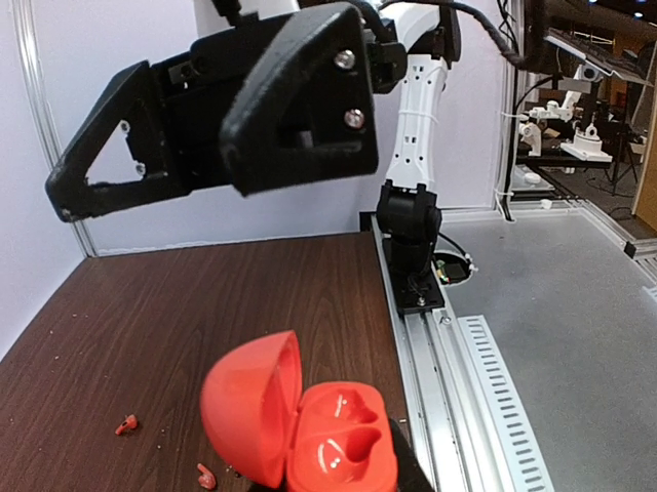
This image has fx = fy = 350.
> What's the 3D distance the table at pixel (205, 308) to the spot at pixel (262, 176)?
Approx. 50 cm
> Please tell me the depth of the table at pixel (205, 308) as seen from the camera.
Approx. 52 cm
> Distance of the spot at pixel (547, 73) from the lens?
Approx. 53 cm
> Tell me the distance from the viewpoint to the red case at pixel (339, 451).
Approx. 6 cm
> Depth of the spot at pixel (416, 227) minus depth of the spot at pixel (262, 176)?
Approx. 37 cm
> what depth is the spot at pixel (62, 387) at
Approx. 37 cm
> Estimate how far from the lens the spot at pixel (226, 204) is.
Approx. 70 cm
